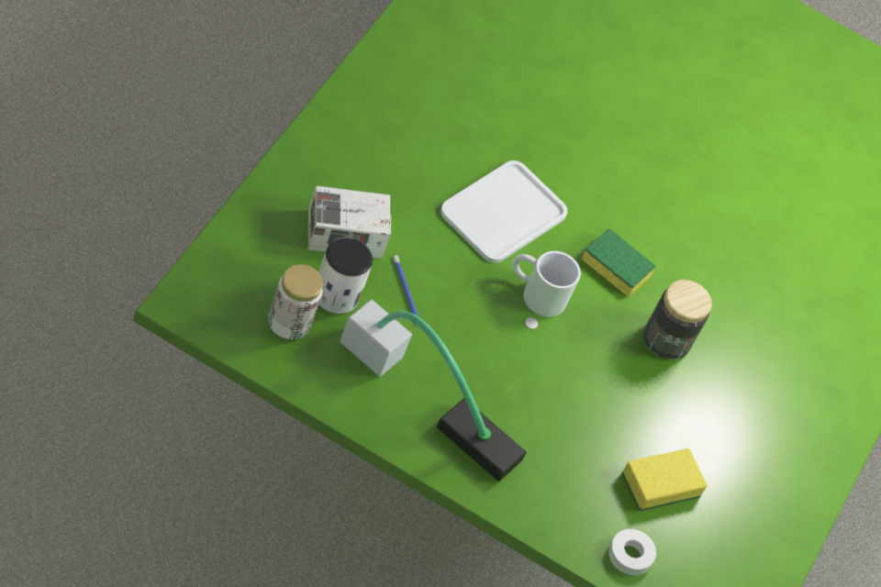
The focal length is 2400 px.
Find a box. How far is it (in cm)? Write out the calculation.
Position in the image: (349, 218)
Opposite edges: (308, 217), (390, 227)
Apparent size = √((390 − 308)² + (227 − 217)²) = 83 px
Physical size ≈ 13.0 cm
Distance from the camera = focal length × physical size ÷ apparent size = 2400 × 13.0 ÷ 83 = 375.9 cm
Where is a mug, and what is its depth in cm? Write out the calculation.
Position in the image: (549, 282)
Opposite edges: (544, 253), (550, 316)
Apparent size = √((550 − 544)² + (316 − 253)²) = 63 px
Physical size ≈ 10.1 cm
Distance from the camera = focal length × physical size ÷ apparent size = 2400 × 10.1 ÷ 63 = 384.8 cm
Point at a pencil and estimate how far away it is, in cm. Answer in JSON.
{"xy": [405, 285], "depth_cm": 381.3}
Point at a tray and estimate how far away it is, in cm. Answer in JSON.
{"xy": [504, 211], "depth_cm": 395.5}
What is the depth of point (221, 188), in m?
4.72
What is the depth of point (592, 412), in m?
3.76
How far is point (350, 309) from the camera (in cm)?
375.6
